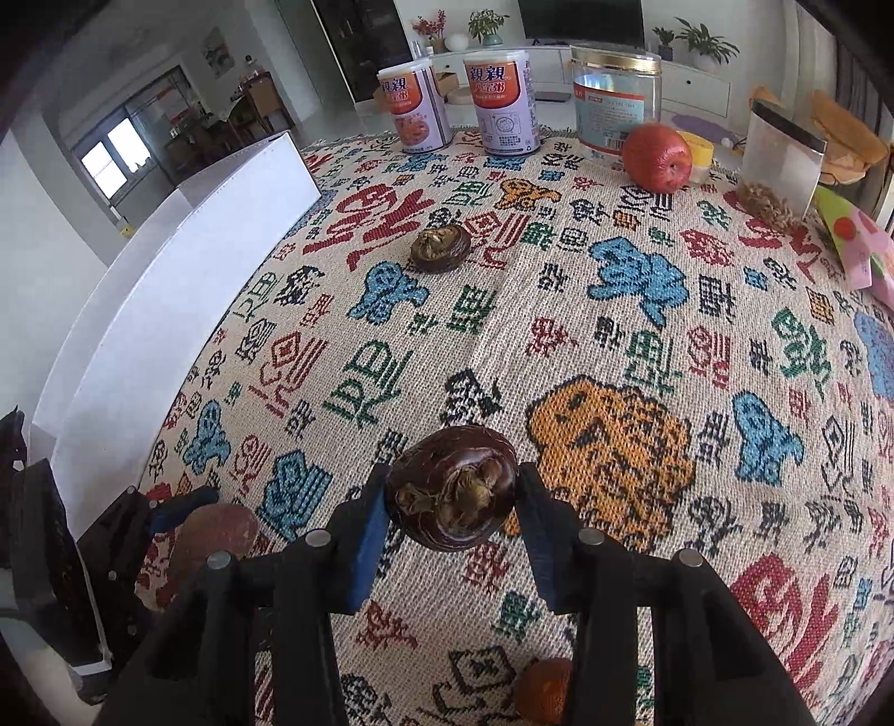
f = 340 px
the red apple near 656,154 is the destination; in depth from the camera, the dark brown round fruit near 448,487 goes farther
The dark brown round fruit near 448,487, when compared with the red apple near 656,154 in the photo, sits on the left.
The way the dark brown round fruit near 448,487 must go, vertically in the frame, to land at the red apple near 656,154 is up.
